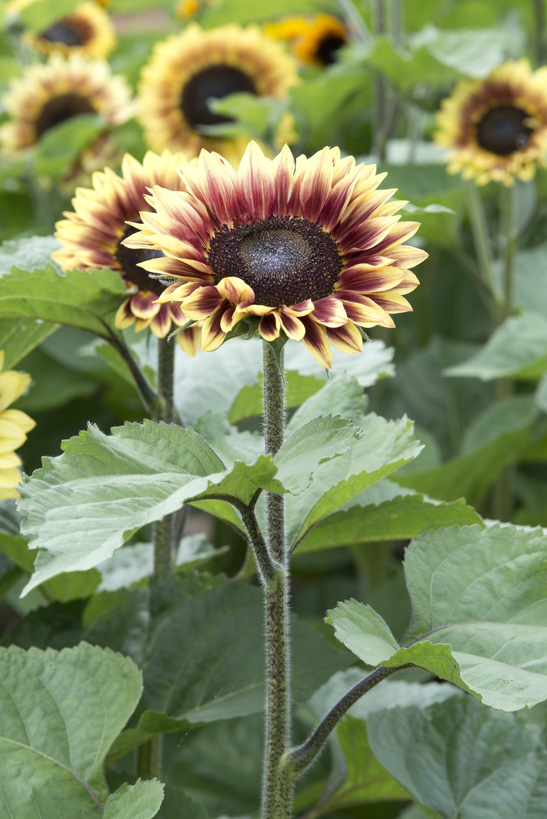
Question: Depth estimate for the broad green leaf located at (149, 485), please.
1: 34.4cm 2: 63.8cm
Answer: 2

